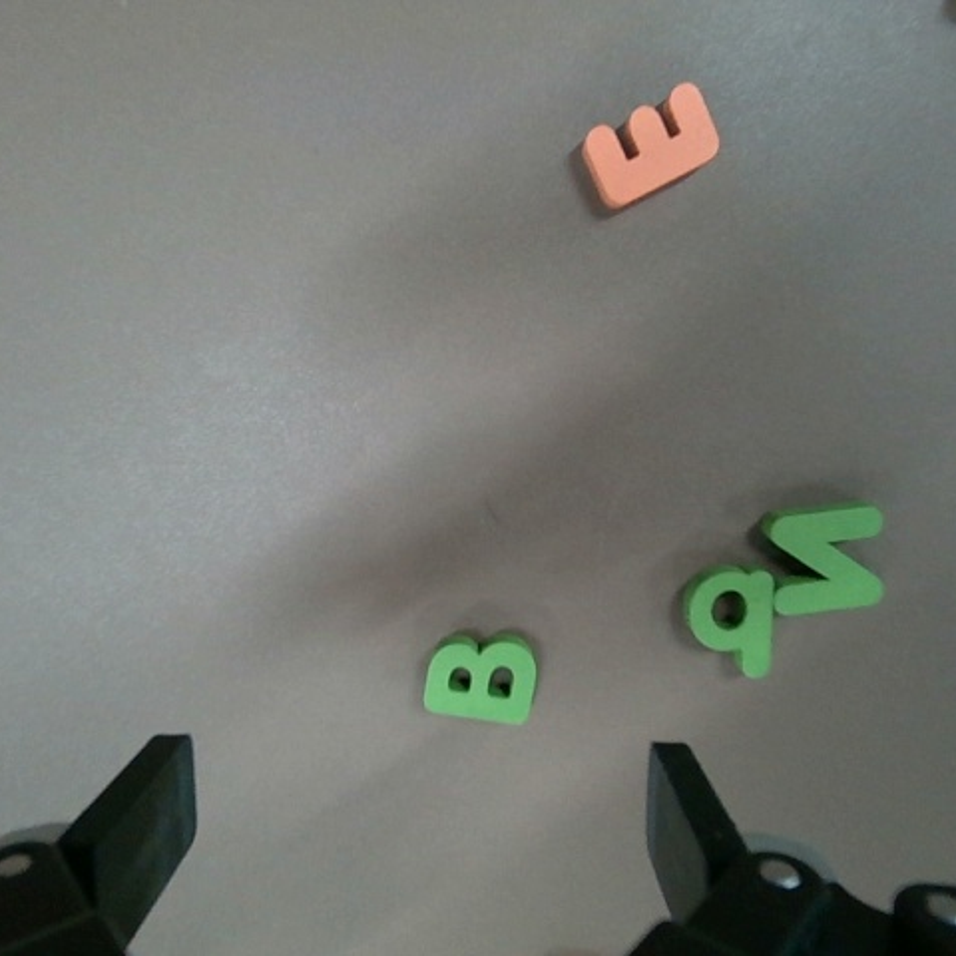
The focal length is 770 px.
Compute the distance between the fingertips and the green letter at (x=467, y=686). Reply in plain English.
Answer: Looks like 2.6 inches.
